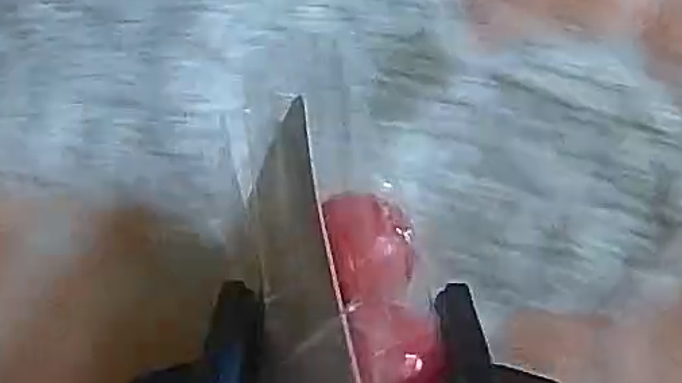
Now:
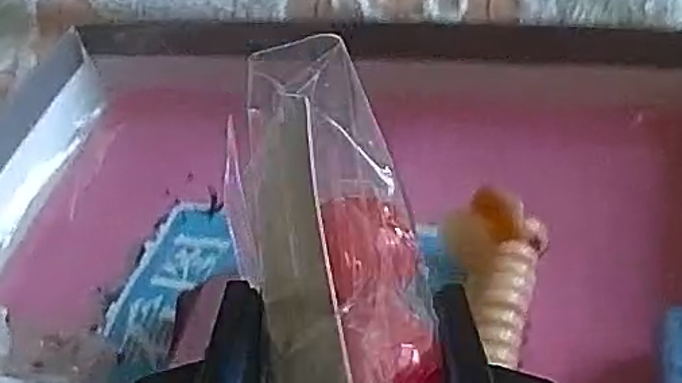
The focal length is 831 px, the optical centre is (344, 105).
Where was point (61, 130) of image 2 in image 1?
out of view
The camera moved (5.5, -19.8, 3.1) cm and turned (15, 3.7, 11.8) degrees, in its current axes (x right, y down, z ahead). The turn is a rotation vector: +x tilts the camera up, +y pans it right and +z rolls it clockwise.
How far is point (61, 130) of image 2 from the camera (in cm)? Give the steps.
Same point in image 1: out of view, so can't triangulate
Estimated depth ≈ 35.9 cm
